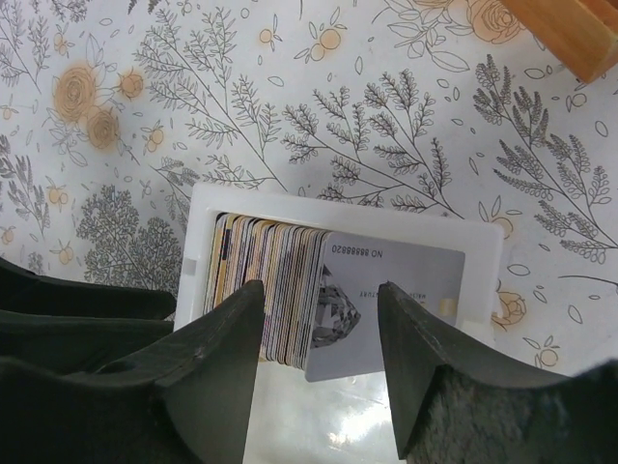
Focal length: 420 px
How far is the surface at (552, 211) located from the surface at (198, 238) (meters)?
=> About 0.160 meters, straight-line.
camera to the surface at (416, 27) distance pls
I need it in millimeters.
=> The camera is 216 millimeters from the surface at (416, 27).
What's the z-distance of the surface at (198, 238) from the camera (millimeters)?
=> I'd estimate 172 millimeters.
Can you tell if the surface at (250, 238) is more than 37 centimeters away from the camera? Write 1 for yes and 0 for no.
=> 0
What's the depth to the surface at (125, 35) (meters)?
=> I'd estimate 0.296 meters.
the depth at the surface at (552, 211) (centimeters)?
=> It's 18.9 centimeters away.
